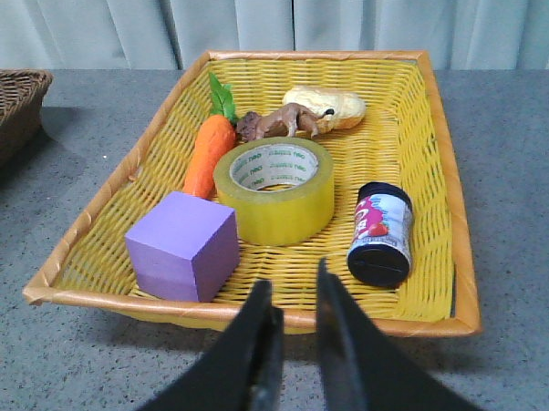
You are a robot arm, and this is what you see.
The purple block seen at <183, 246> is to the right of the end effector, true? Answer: No
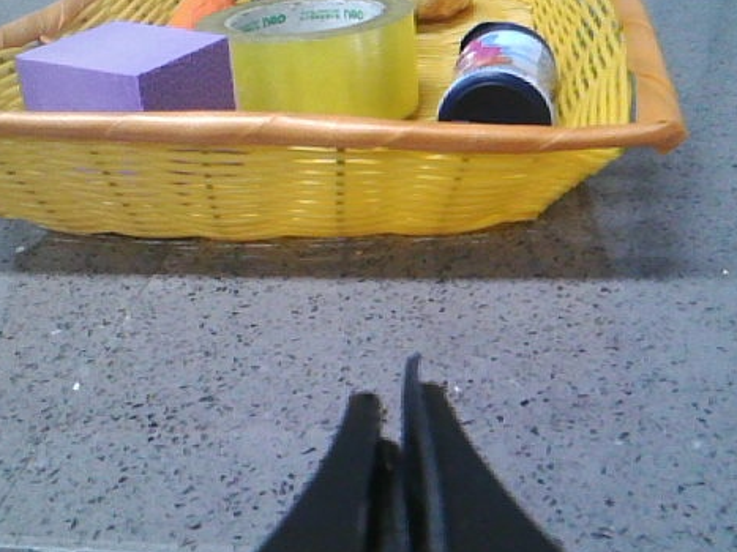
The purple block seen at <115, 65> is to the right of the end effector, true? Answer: No
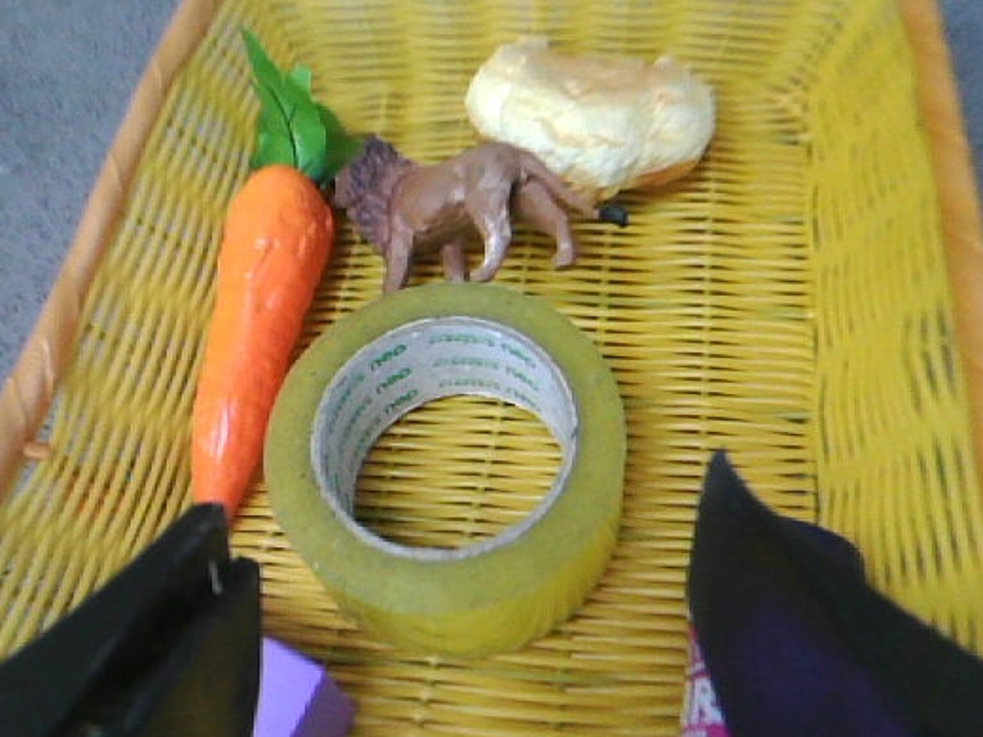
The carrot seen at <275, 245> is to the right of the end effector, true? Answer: No
